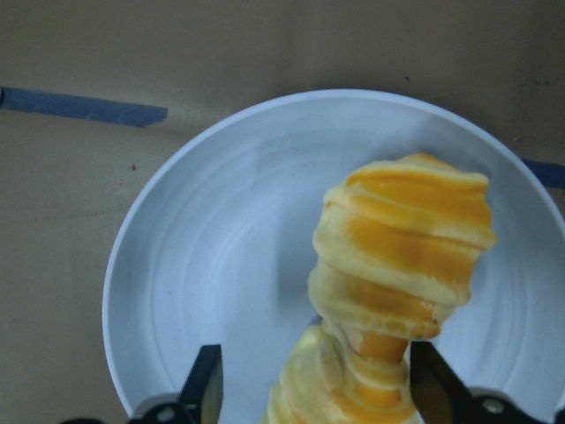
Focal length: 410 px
what move, relative to the hand itself, reaches the bread at (398, 266)
(Unit: metres) Answer in a sentence. That's 0.028 metres to the right, 0.041 metres up and 0.015 metres back.
how far should the hand go to the side and up or down to be in front of the blue plate at (220, 266)
(Unit: metres) Reply in plain English. 0.042 metres to the left and 0.028 metres up in the gripper's frame.
Along the tool's pointing axis, how far past the tip is the blue plate at (220, 266)? (Unit: metres) Tell me briefly. About 0.037 metres.
